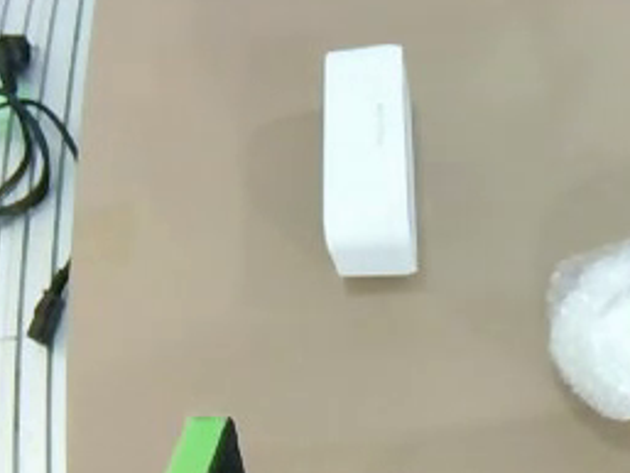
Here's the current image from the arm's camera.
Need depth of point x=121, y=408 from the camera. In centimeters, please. 54.3
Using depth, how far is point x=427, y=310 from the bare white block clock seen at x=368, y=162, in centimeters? 9.8
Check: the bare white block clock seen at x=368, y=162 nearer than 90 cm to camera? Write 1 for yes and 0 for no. 1
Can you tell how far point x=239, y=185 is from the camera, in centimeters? 59.6
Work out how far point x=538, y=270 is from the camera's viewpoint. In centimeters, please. 53.3
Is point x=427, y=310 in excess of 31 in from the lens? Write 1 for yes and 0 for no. 0
